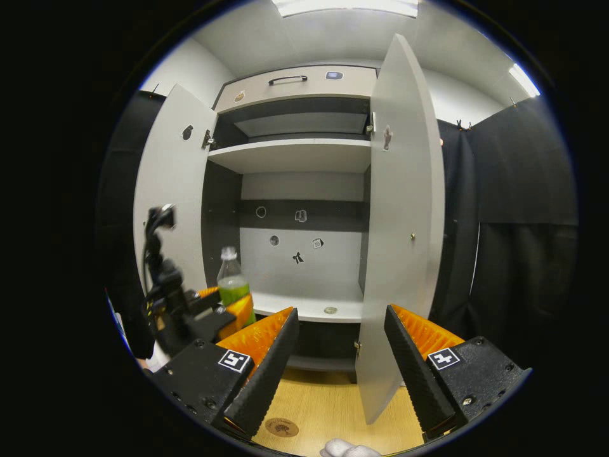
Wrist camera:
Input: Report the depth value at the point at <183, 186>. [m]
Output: approximately 0.410 m
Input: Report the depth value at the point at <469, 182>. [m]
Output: approximately 0.829 m
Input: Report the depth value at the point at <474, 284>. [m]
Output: approximately 0.797 m
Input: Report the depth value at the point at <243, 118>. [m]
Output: approximately 0.513 m
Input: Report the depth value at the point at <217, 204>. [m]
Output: approximately 0.580 m
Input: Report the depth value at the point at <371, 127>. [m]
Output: approximately 0.379 m
